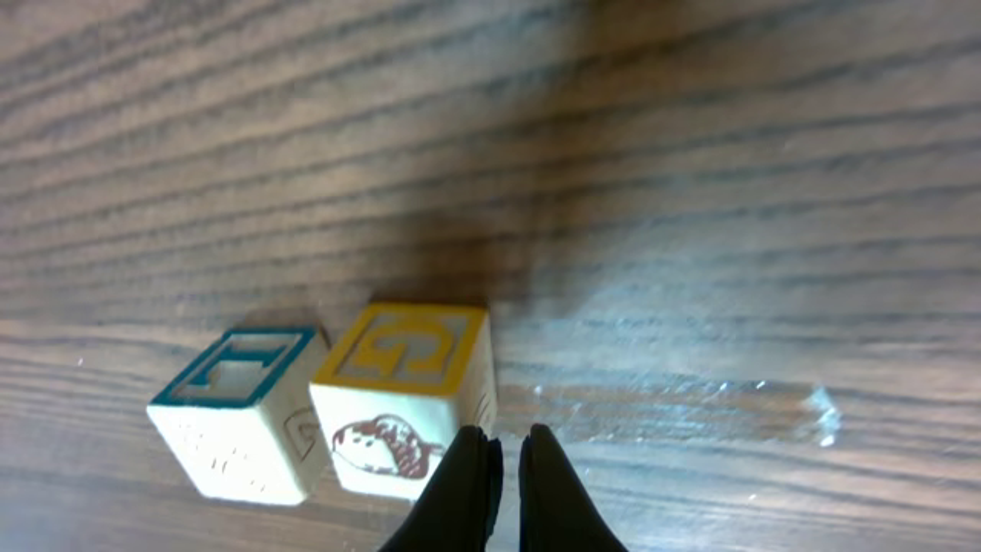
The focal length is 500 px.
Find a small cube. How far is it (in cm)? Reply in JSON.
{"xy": [233, 416], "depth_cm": 10.5}
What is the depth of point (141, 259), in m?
0.130
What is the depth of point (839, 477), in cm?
11.6
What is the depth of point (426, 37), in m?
0.088
